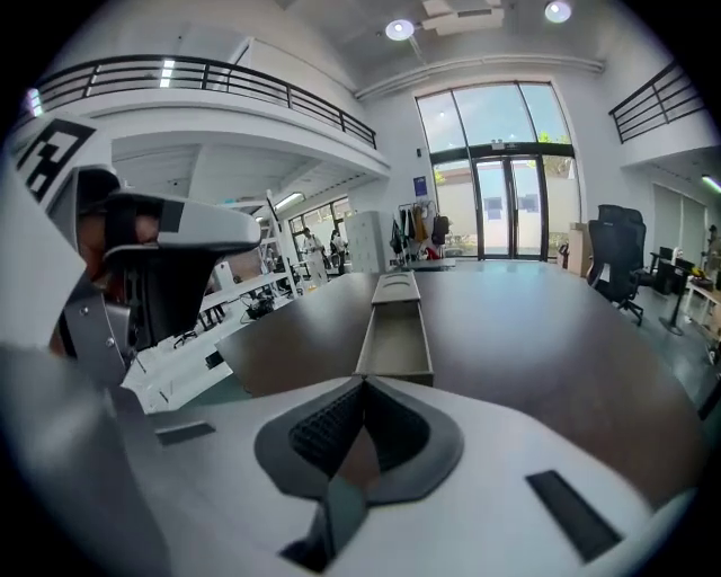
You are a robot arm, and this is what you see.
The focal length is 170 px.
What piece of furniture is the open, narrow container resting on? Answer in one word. Table
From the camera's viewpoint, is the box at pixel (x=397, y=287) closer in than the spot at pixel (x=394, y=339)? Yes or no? No
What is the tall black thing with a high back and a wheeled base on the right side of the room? It is an office chair.
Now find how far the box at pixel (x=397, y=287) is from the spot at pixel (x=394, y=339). 0.17 metres
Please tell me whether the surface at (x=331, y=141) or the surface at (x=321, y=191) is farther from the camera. The surface at (x=321, y=191)
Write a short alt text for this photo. A wide-angle view from a gripper over a dark tabletop with an open, narrow box on it, in a bright room with tall glass doors and a balcony.
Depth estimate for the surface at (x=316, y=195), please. 5.05 metres
